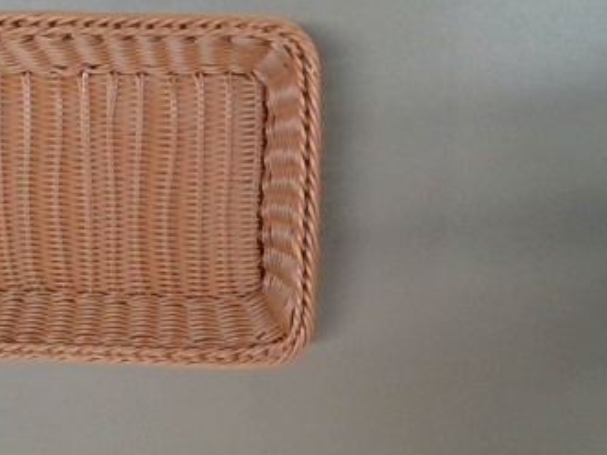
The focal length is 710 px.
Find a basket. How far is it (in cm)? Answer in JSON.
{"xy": [61, 186], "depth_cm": 55.4}
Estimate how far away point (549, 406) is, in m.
0.589
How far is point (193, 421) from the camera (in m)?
0.597
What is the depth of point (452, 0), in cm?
52.4
